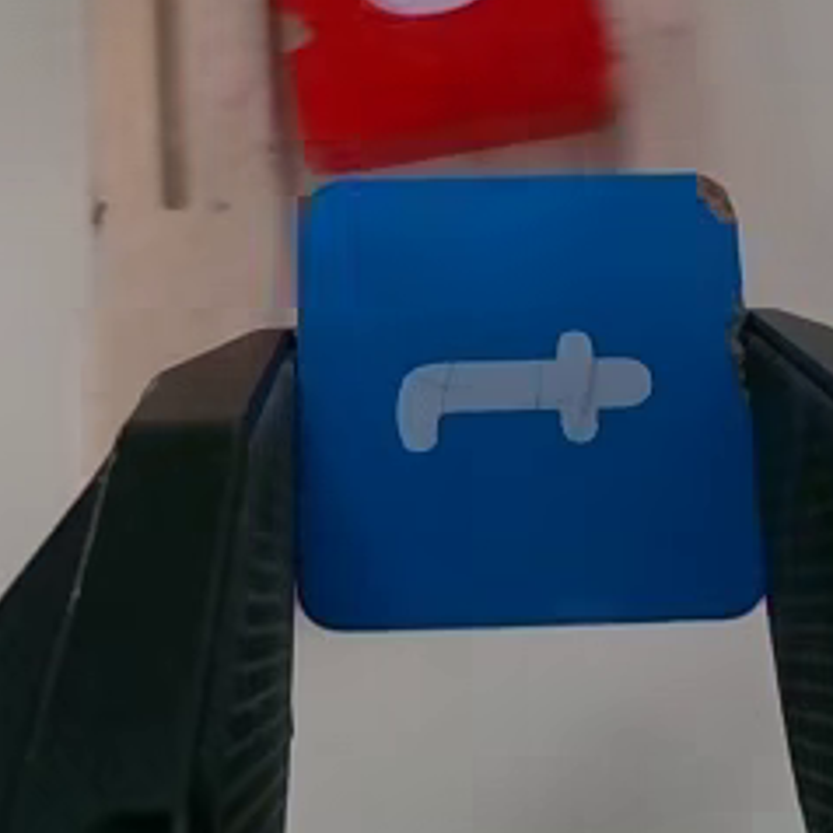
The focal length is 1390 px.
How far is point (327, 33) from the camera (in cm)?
12.8
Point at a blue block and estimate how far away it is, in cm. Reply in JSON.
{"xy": [523, 400], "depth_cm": 9.5}
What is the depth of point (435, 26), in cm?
12.7
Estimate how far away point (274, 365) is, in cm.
9.0
